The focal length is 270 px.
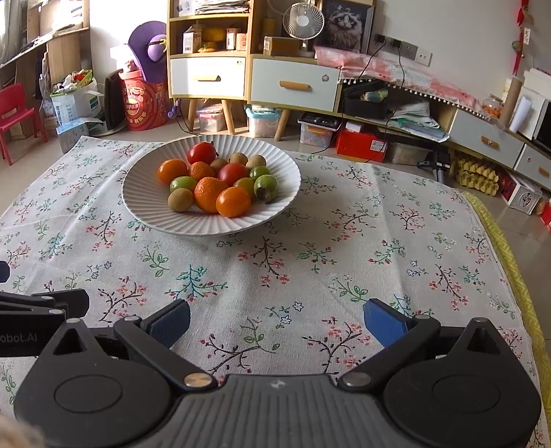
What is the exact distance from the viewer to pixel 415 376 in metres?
0.050

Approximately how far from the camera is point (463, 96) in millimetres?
884

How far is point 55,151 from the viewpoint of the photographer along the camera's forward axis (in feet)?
3.651

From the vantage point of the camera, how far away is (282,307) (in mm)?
220

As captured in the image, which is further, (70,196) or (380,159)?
(380,159)

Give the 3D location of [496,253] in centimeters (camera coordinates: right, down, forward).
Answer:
(32.4, 3.7, 29.3)

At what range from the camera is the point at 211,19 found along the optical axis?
0.906 meters

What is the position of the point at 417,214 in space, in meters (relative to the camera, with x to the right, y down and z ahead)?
(0.195, -0.015, 0.335)

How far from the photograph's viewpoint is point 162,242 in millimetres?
264

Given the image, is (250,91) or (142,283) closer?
(142,283)

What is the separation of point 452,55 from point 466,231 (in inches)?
48.79

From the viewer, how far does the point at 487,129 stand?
35.14 inches

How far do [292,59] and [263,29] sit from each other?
0.774ft

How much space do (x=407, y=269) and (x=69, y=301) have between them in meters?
0.294

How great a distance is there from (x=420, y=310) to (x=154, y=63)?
1.390 meters

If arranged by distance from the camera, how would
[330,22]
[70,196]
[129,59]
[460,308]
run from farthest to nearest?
[129,59] → [330,22] → [70,196] → [460,308]

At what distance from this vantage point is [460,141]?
3.187 ft
